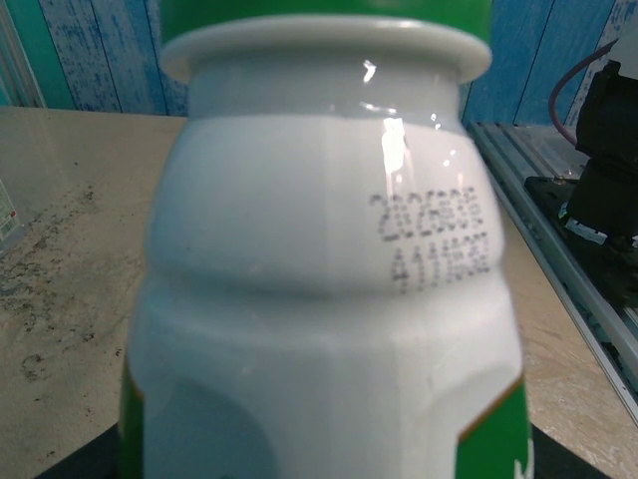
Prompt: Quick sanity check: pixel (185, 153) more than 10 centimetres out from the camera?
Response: nope

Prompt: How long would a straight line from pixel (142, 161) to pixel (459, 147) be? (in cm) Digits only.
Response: 46.9

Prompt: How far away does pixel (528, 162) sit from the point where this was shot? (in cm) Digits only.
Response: 50.6

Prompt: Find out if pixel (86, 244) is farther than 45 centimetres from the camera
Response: nope

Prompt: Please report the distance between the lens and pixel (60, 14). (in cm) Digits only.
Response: 57.6

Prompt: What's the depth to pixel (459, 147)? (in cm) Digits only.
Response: 6.1

